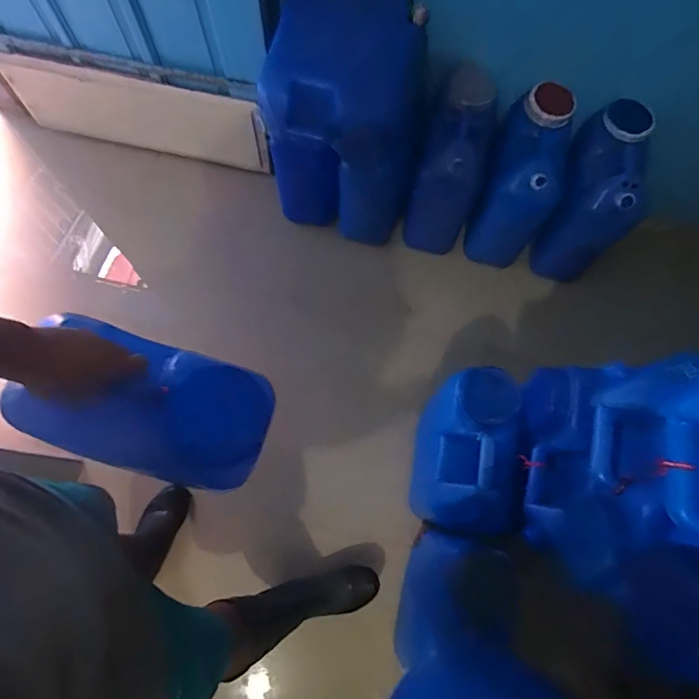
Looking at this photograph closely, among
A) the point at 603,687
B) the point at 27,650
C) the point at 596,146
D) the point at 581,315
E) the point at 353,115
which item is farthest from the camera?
the point at 581,315

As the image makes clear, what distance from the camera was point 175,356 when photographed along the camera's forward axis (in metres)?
0.632

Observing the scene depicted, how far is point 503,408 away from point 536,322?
28.68 inches

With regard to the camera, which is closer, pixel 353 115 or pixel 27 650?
pixel 27 650

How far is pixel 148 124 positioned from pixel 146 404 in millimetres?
1210

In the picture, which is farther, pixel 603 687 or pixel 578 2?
pixel 578 2

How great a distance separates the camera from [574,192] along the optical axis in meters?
1.308

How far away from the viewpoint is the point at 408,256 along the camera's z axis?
148.0cm

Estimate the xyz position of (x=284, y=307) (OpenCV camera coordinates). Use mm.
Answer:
(-225, -144, 1606)

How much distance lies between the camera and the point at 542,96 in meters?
1.183

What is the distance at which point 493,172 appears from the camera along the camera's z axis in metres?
1.305

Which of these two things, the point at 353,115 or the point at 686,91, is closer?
the point at 353,115

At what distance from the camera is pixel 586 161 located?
1282mm

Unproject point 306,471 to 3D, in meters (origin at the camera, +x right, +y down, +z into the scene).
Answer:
(-0.119, 0.336, 1.283)

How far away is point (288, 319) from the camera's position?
1.612 m

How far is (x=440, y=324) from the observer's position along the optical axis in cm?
144.8

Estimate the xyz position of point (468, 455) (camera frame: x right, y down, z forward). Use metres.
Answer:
(0.238, 0.211, 0.929)

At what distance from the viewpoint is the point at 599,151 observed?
49.16 inches

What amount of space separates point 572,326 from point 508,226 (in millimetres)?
400

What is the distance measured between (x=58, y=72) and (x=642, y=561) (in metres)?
1.724

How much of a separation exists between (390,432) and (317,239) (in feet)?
2.230

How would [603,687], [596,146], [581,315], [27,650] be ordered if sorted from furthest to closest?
[581,315]
[596,146]
[603,687]
[27,650]

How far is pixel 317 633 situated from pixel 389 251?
1.118 m
